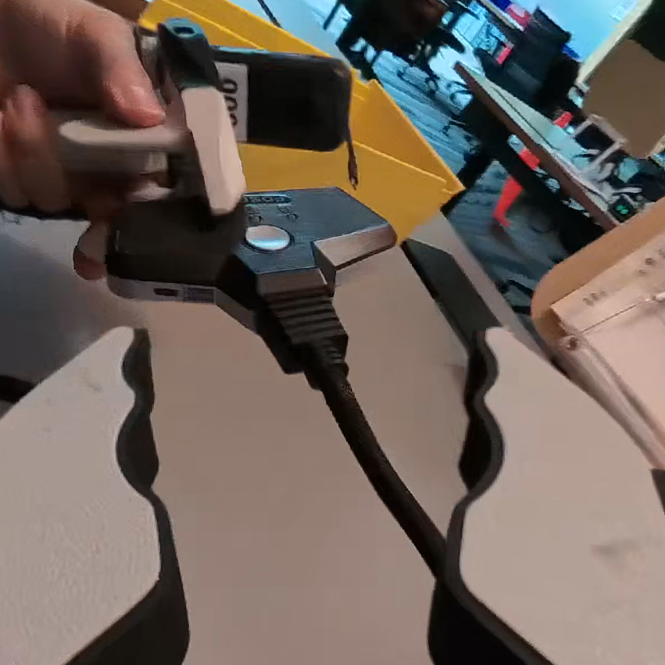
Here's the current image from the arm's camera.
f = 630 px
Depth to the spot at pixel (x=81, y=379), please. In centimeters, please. 11 cm, roughly.
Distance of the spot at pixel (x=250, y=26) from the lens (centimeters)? It's roughly 67 cm from the lens.
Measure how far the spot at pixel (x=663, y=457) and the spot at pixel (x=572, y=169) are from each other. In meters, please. Approximately 1.83 m.
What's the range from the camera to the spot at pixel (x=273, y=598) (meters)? I'd say 0.31 m.
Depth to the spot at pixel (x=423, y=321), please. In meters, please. Its depth is about 0.65 m.
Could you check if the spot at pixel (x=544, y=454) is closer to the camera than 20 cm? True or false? true
